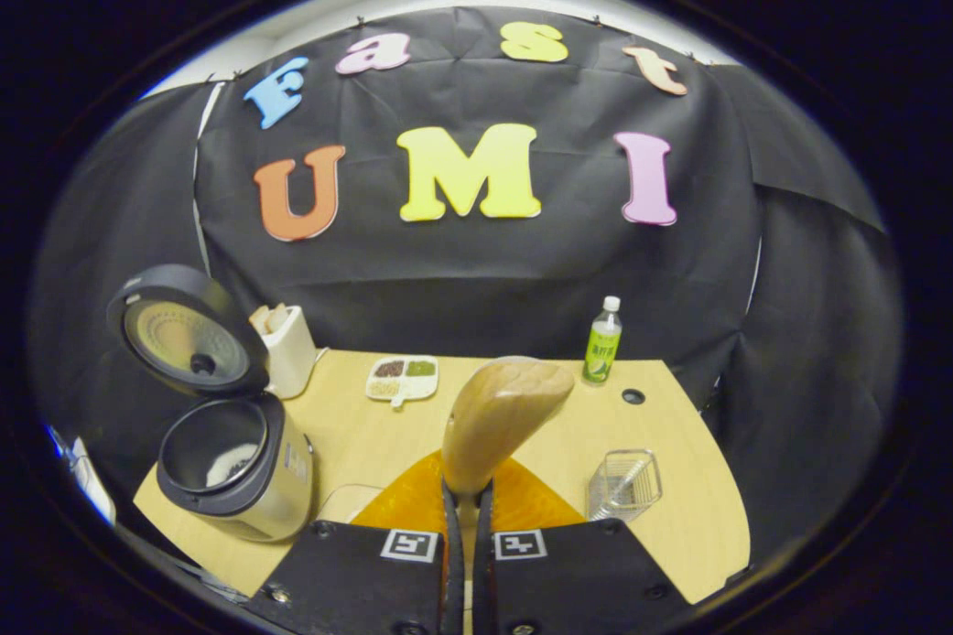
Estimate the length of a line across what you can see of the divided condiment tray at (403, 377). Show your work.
True span: about 16.4 cm
Opposite edges: (366, 382), (437, 382)
Apparent span = 437 - 366 = 71 px
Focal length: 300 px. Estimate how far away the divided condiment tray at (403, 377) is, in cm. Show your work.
Depth = focal length * true span / apparent span = 300 * 16.4 / 71 = 69.3 cm
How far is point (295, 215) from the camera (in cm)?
71.2
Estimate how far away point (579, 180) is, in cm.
62.4
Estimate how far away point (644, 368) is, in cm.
63.4
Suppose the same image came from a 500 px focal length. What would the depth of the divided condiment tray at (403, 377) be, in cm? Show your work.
Depth = focal length * true span / apparent span = 500 * 16.4 / 71 = 115.5 cm
